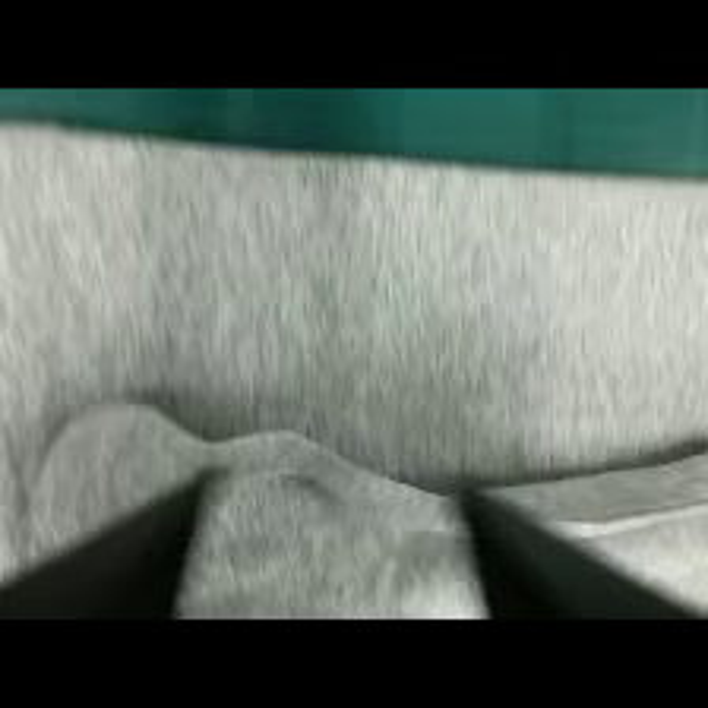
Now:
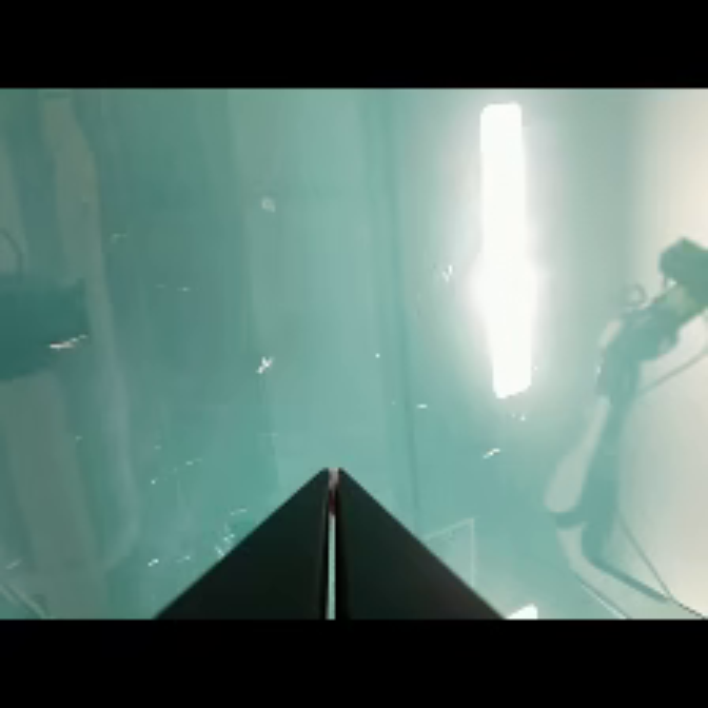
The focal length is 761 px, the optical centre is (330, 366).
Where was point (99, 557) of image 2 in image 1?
out of view
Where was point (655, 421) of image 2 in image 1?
out of view
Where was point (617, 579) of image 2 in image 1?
out of view
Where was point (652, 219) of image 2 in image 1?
out of view
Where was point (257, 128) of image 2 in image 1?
out of view
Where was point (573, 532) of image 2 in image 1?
out of view
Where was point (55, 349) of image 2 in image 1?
out of view
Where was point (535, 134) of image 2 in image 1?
out of view
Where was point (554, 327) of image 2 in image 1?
out of view
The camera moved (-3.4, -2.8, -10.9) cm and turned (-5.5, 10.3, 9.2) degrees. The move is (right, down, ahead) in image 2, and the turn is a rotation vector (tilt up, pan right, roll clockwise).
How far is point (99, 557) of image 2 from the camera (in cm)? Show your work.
In image 1: out of view, so can't triangulate
Estimated depth: about 30.5 cm
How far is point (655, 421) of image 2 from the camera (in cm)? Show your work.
In image 1: out of view, so can't triangulate
Estimated depth: about 43.8 cm
